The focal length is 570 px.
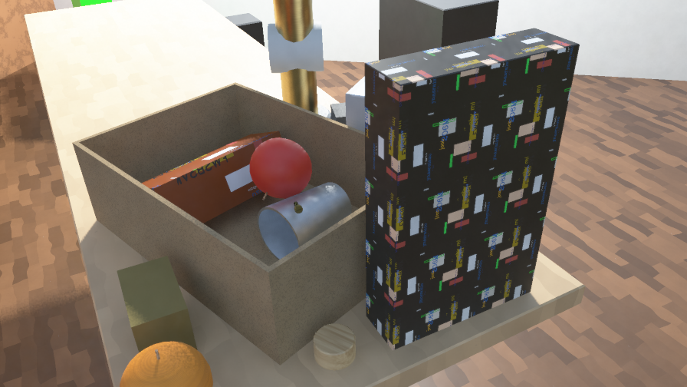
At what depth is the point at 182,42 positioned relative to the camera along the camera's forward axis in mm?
1440

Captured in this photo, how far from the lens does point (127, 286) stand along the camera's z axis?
1.924 ft

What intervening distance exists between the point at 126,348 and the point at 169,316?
0.275ft

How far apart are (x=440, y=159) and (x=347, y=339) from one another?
0.676ft

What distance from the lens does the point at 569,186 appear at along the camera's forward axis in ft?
7.966

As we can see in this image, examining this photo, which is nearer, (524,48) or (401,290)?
(524,48)

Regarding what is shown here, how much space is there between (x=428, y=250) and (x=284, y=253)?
0.761 ft

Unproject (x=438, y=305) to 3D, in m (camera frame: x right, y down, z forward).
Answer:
(0.097, 0.114, 0.582)

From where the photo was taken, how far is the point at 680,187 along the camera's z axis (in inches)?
94.50

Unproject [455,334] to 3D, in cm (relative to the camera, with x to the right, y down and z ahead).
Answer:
(11.7, 14.7, 59.9)

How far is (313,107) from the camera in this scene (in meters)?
0.960

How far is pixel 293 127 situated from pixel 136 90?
1.715 ft

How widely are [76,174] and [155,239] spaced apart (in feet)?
1.041

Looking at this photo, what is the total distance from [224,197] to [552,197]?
6.261ft

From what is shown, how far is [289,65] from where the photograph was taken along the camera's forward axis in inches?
35.50

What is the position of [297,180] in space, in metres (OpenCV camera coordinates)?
(-0.055, -0.015, 0.689)

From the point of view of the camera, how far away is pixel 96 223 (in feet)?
2.576

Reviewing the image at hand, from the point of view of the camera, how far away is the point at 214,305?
625 millimetres

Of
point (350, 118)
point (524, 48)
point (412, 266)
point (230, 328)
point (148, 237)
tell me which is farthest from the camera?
point (350, 118)

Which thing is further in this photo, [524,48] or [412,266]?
[412,266]

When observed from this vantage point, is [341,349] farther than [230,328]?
No

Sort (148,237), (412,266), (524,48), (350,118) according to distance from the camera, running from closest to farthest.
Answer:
(524,48) < (412,266) < (148,237) < (350,118)

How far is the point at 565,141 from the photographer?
2.767 meters
